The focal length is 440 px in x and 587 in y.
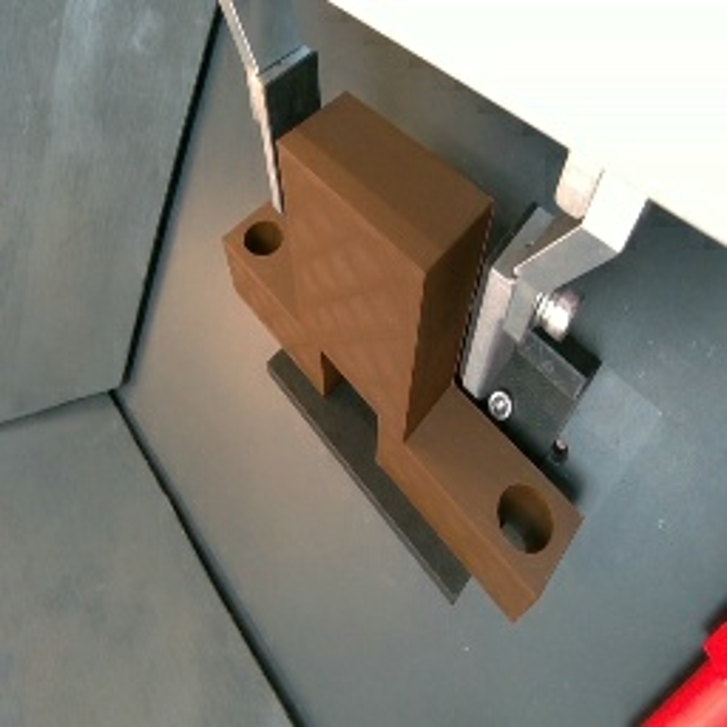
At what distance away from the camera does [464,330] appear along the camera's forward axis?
0.159m

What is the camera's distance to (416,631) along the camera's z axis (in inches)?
8.93

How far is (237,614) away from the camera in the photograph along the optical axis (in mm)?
305

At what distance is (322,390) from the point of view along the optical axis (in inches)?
8.20

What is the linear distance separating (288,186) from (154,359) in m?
0.243

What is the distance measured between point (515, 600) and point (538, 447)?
4.9 cm

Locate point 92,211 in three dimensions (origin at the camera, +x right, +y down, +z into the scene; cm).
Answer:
(-18.4, -7.9, 30.7)

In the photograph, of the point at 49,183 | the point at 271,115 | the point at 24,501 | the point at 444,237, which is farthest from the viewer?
the point at 24,501

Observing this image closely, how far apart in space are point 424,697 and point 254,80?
22.5cm

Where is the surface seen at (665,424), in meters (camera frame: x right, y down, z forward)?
(0.115, 0.017, 0.163)

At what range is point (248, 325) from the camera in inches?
11.09

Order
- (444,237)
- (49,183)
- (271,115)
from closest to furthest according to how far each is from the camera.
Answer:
(444,237), (271,115), (49,183)

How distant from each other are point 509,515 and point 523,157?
111 mm

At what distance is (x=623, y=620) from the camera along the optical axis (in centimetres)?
17.4

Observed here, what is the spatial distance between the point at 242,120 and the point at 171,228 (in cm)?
8.8

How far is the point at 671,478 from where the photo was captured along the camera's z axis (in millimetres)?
163

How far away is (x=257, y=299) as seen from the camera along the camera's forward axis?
8.62 inches

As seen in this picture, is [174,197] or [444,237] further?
[174,197]

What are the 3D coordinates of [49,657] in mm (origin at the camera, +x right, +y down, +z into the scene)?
(-203, 147, 292)

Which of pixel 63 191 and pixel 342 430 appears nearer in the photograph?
pixel 342 430

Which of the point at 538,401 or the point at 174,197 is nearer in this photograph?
the point at 538,401

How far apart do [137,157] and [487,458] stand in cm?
27.0

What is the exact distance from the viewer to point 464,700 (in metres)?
0.214
